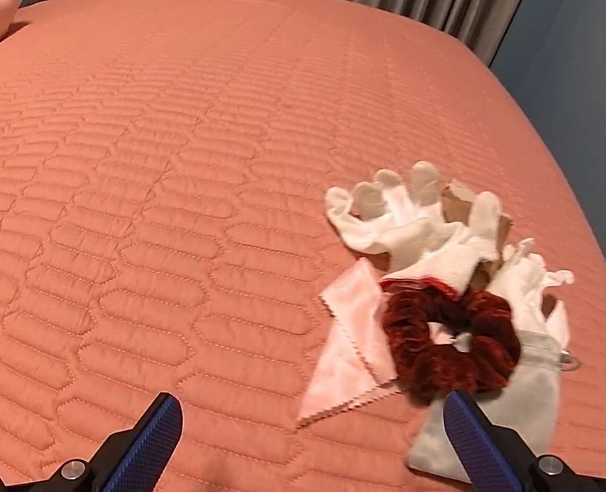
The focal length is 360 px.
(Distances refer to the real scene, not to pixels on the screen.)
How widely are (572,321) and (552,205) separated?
182 millimetres

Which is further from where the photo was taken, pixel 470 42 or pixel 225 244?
pixel 470 42

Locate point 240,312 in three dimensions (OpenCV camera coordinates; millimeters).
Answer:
(-36, 38, 202)

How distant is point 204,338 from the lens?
0.616ft

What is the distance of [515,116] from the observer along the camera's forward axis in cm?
54.5

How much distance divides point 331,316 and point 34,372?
18.3 cm

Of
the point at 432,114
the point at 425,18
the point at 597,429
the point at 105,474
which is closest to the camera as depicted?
the point at 105,474

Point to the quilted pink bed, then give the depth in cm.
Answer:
[132, 205], 24.2 cm

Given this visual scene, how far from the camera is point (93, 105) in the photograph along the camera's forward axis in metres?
0.33

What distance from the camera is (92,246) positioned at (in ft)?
0.70

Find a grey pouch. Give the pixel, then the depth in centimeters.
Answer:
(497, 408), 15.3 centimeters

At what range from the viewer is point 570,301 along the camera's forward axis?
0.858 ft

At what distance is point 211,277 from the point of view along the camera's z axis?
0.21 m

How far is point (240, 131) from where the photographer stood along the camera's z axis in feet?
1.05

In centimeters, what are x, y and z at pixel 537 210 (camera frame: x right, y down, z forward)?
(26.5, -4.9, 34.4)

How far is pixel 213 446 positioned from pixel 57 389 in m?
0.09

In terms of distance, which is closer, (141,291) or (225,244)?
(141,291)

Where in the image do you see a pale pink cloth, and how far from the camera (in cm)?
[352, 350], 19.2 cm

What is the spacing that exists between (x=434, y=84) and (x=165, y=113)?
1.369 feet

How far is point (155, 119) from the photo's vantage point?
1.050 ft

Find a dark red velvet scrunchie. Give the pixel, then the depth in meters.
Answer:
[450,345], 0.174 meters
